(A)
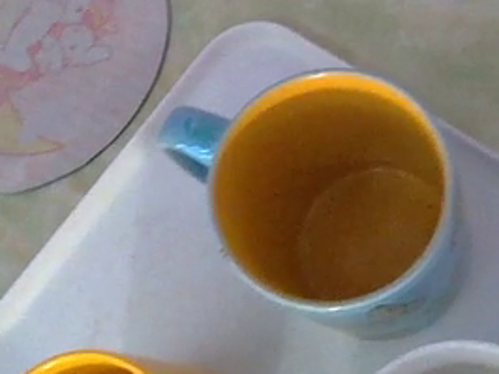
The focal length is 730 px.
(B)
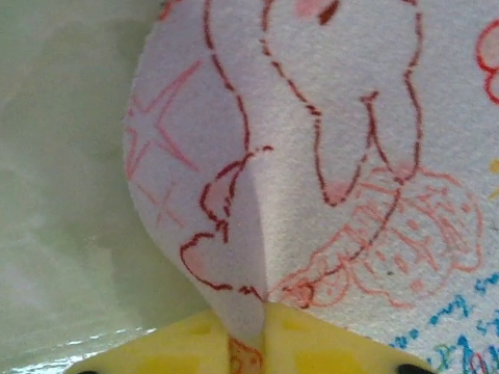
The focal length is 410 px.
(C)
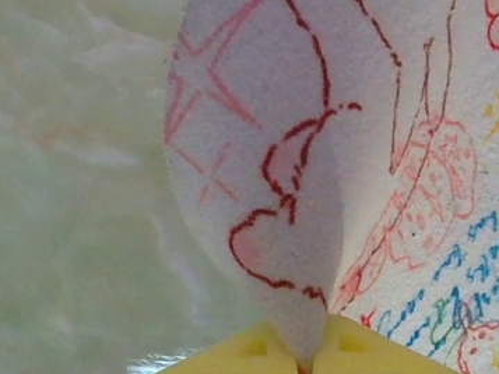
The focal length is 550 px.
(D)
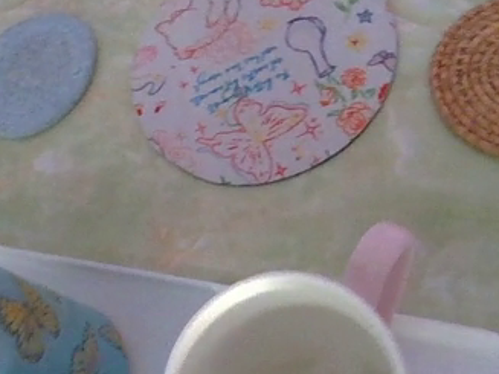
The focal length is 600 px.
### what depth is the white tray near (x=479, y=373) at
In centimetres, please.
Around 26.3 centimeters

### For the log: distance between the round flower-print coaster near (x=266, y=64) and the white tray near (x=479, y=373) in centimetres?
Around 21.2 centimeters

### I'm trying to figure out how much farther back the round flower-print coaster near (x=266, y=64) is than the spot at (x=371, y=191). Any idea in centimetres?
Around 5.4 centimeters

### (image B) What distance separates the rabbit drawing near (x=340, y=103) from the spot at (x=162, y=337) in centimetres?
Around 5.5 centimeters

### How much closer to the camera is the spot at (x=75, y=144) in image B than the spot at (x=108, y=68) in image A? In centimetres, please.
35.7 centimeters

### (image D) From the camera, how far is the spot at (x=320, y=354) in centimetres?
Around 27.0 centimeters

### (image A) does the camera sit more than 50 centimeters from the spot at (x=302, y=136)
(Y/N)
N

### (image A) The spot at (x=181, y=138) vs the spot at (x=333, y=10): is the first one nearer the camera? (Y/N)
Y

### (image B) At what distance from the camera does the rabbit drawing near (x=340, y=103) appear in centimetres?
Around 7.6 centimeters

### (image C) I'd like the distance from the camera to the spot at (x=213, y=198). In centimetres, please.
Around 7.6 centimeters

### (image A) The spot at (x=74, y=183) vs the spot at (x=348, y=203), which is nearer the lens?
The spot at (x=348, y=203)

